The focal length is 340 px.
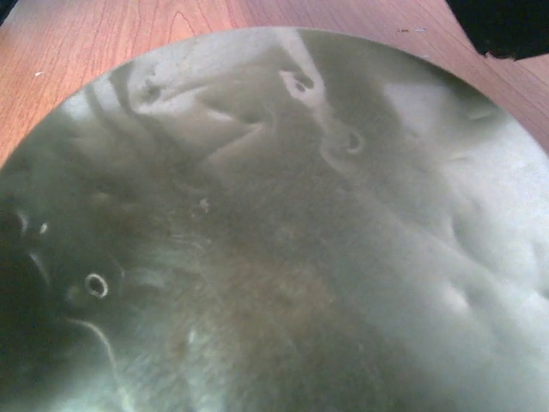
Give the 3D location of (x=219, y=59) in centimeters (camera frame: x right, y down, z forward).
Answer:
(-1.1, -2.8, 6.4)

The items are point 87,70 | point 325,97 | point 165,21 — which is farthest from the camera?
point 165,21

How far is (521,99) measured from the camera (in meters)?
0.17

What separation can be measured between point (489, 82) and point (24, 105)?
0.25m

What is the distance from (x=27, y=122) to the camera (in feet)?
0.55

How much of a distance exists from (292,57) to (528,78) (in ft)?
0.59

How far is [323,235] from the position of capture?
0.04 m

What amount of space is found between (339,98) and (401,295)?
3.7 cm

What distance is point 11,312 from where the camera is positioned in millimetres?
39

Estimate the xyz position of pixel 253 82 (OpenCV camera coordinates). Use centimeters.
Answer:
(-0.4, -2.3, 6.2)

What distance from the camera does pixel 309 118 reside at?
0.06 metres

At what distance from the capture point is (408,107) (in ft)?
0.19

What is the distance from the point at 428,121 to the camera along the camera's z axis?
2.21 inches

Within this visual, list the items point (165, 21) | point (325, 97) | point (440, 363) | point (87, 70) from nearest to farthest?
point (440, 363)
point (325, 97)
point (87, 70)
point (165, 21)

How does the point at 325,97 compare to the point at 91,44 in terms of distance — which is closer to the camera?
the point at 325,97

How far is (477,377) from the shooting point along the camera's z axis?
0.04 metres

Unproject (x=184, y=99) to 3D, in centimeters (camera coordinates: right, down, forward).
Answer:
(-1.6, -1.8, 5.9)

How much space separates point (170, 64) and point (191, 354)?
2.04 inches

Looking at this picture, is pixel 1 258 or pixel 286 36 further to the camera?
pixel 286 36

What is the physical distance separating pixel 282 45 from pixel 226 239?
4.4 cm

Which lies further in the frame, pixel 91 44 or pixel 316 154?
pixel 91 44

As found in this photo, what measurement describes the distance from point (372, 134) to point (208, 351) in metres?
0.04

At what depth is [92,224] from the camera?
4.5 cm
